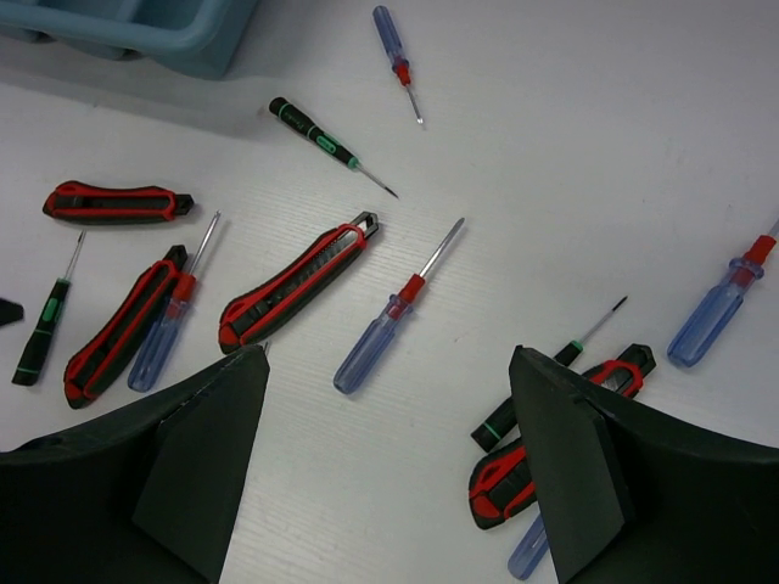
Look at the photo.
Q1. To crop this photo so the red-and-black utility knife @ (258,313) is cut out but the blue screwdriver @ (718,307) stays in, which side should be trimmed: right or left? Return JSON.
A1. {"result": "left"}

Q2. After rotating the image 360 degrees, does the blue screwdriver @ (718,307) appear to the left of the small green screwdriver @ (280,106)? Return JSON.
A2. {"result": "no"}

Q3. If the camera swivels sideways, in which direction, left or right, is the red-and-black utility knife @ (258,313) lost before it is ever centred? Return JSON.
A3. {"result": "right"}

